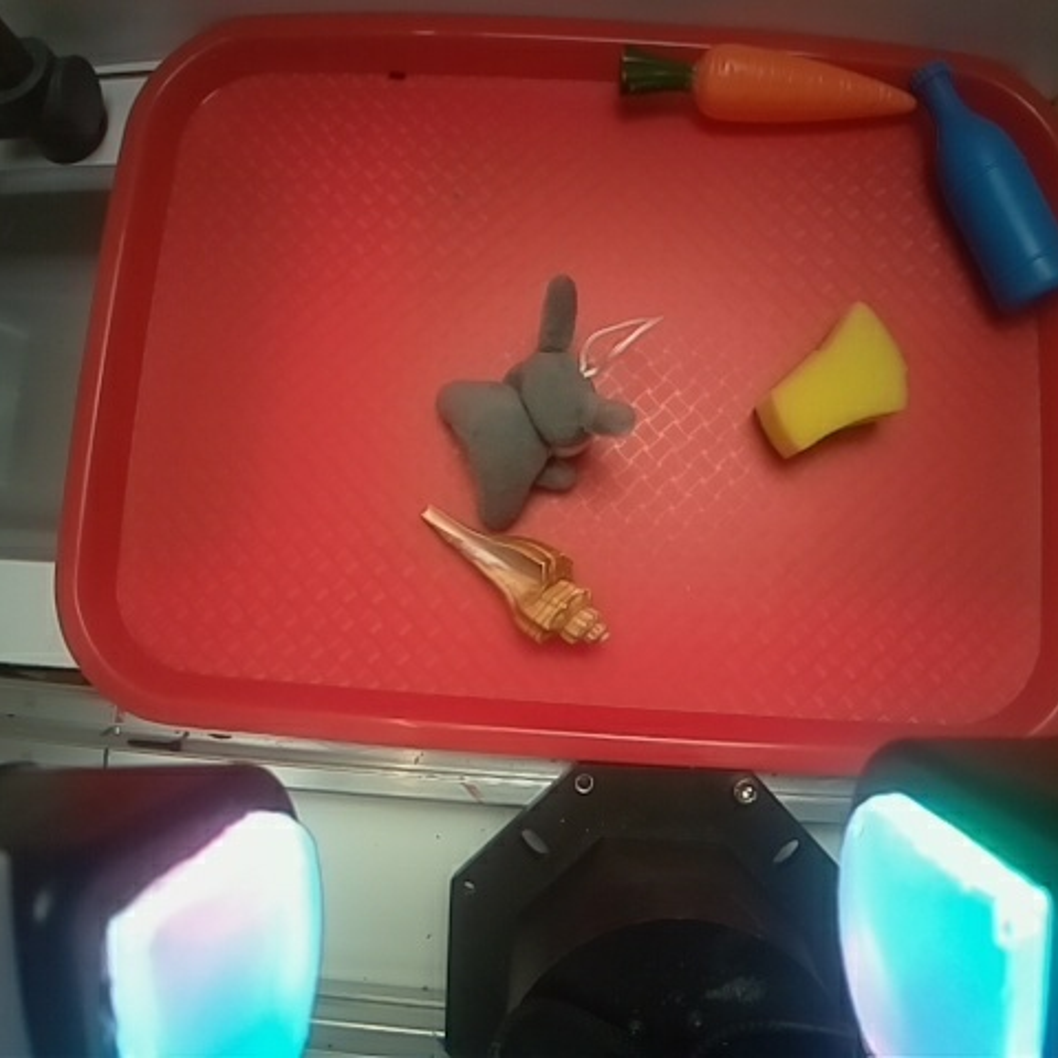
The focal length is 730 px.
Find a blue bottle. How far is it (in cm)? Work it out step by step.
Pixel: (995, 192)
Opposite edges: (943, 203), (1026, 162)
Span in pixels = √((1026 − 943)² + (203 − 162)²) = 93 px
Actual span ≈ 3.4 cm
Depth = focal length × actual span / span in pixels = 730 × 3.4 / 93 = 26.7 cm
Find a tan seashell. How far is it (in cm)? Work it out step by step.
Pixel: (523, 578)
Opposite edges: (498, 589), (548, 546)
Span in pixels = √((548 − 498)² + (589 − 546)²) = 66 px
Actual span ≈ 2.5 cm
Depth = focal length × actual span / span in pixels = 730 × 2.5 / 66 = 27.7 cm
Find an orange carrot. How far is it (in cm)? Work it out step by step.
Pixel: (781, 84)
Opposite edges: (765, 122), (769, 50)
Span in pixels = √((769 − 765)² + (122 − 50)²) = 72 px
Actual span ≈ 2.9 cm
Depth = focal length × actual span / span in pixels = 730 × 2.9 / 72 = 29.4 cm
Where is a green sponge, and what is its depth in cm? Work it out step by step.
Pixel: (834, 386)
Opposite edges: (779, 455), (893, 341)
Span in pixels = √((893 − 779)² + (455 − 341)²) = 161 px
Actual span ≈ 6.0 cm
Depth = focal length × actual span / span in pixels = 730 × 6.0 / 161 = 27.2 cm
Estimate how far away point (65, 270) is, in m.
0.308
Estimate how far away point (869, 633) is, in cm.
28.5
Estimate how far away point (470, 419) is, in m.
0.266
